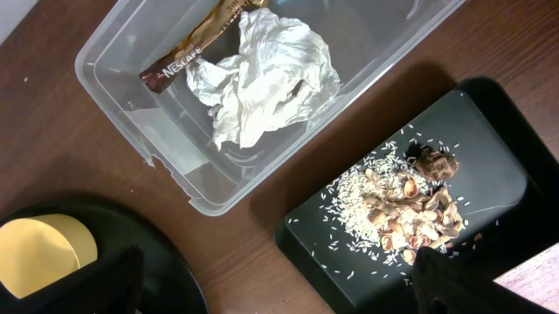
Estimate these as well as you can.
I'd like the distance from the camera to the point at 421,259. 3.5 inches.
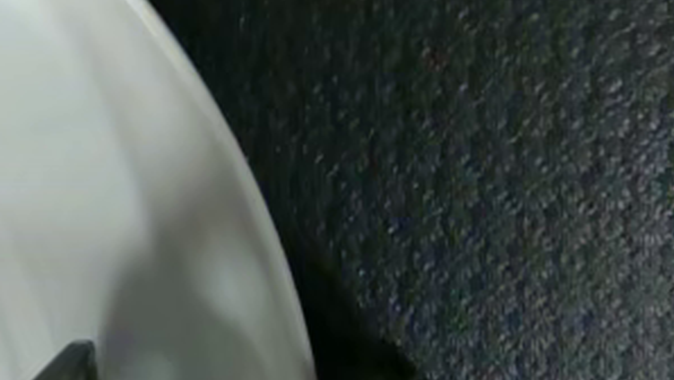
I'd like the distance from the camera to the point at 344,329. 4.2 inches.
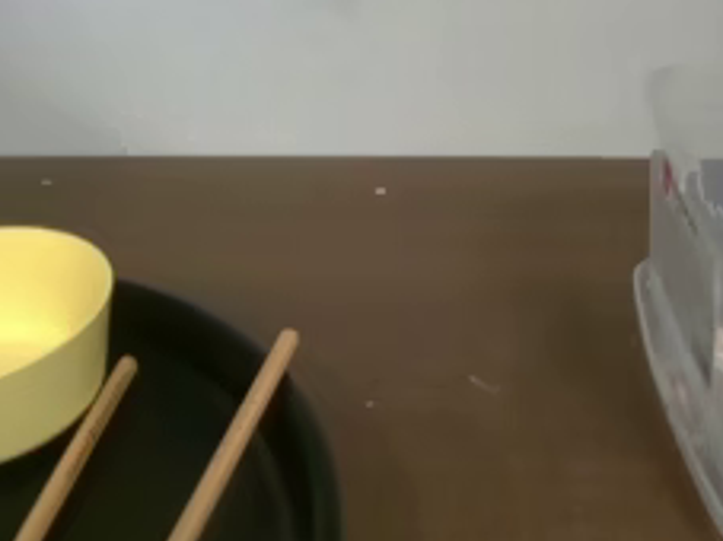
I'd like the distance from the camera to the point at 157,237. 21.8 inches.
